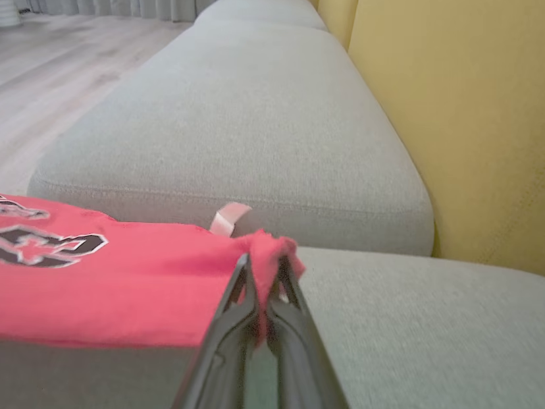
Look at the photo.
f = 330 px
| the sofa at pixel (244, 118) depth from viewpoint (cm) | 49 |
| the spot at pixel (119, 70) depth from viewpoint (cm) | 182 |
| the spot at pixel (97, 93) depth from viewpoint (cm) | 152 |
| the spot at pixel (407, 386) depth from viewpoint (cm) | 18 |
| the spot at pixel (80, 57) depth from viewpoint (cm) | 198 |
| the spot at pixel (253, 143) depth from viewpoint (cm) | 45 |
